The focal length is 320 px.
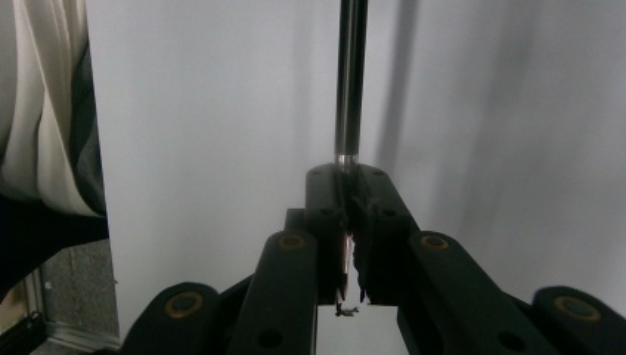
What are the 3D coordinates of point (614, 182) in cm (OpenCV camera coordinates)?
(12.7, 0.2, 13.4)

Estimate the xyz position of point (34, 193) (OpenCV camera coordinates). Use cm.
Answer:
(-26.2, 1.5, 30.1)

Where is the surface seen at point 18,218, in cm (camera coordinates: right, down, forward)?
(-29.2, 4.1, 31.6)

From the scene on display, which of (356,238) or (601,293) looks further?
(601,293)

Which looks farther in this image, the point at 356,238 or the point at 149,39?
the point at 149,39

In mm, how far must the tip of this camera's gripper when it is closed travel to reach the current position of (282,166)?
53

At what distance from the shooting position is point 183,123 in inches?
6.38

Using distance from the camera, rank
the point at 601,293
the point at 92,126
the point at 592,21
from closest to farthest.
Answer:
the point at 592,21, the point at 601,293, the point at 92,126

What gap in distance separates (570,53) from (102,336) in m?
1.957

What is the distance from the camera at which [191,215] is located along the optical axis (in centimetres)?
17.6

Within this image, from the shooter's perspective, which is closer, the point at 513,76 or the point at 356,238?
the point at 356,238

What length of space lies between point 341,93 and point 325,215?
0.108ft

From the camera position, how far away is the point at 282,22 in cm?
14.0

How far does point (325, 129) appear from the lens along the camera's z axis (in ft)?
0.491

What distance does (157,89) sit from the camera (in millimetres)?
160

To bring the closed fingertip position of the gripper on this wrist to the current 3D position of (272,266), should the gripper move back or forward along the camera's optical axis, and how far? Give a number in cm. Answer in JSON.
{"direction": "back", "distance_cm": 4.9}

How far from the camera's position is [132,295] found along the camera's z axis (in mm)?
201

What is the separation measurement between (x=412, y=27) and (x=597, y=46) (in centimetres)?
6.9

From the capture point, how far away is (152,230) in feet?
0.603

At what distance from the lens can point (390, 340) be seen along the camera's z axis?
0.573 ft

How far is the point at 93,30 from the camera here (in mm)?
157

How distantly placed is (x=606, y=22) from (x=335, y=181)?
4.80 inches

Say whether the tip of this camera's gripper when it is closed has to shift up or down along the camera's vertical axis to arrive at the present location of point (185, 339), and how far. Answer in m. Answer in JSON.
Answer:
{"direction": "down", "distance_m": 0.019}

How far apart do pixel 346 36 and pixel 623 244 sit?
155 millimetres

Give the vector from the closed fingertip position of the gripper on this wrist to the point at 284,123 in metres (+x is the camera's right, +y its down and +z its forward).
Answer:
(-0.022, -0.032, 0.040)

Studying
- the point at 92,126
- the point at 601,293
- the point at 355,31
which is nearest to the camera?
the point at 355,31
